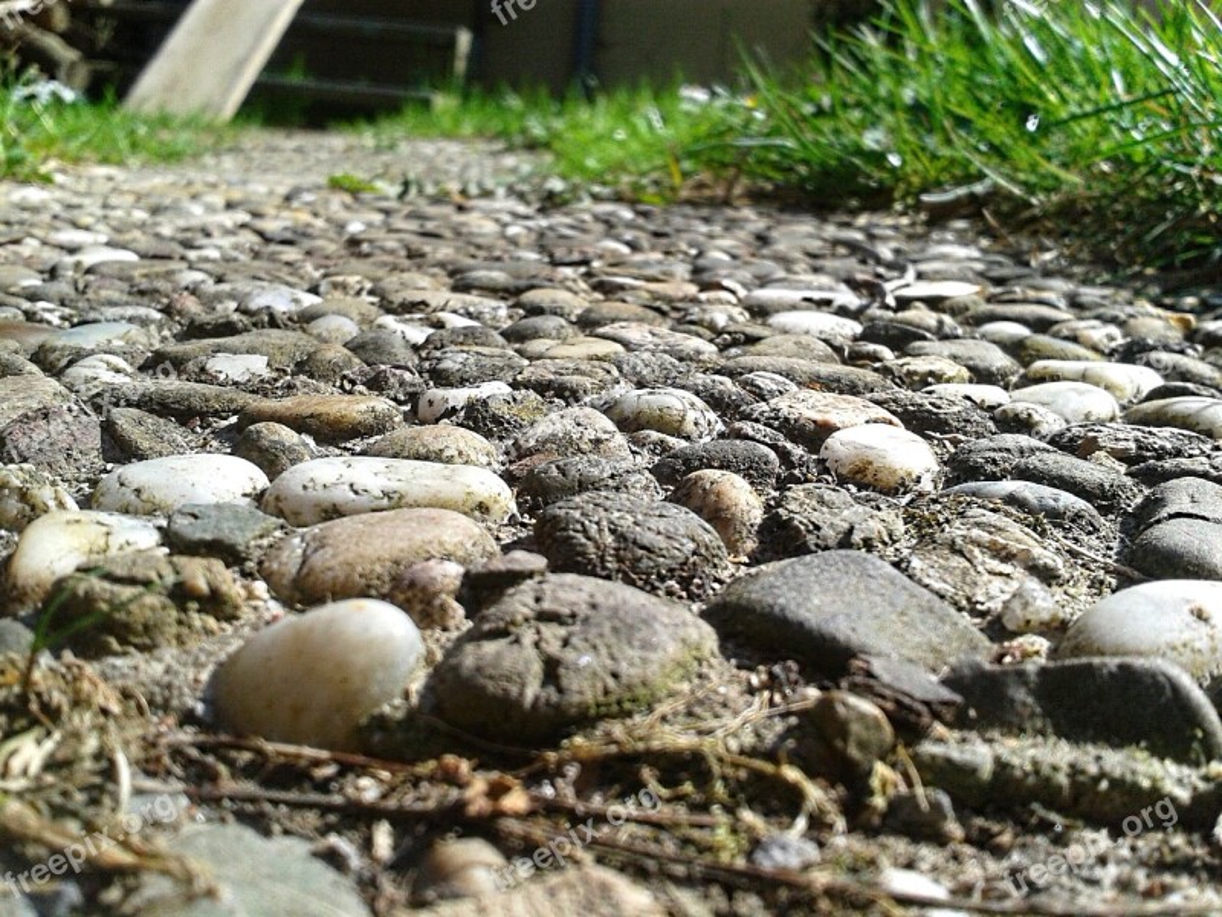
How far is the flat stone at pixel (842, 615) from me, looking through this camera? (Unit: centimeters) 45.1 centimeters
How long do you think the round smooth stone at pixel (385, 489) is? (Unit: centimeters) 6.4 centimeters
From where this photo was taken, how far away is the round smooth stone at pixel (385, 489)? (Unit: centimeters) 51.5 centimeters
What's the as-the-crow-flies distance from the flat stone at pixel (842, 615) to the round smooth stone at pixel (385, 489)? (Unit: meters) 0.132 meters
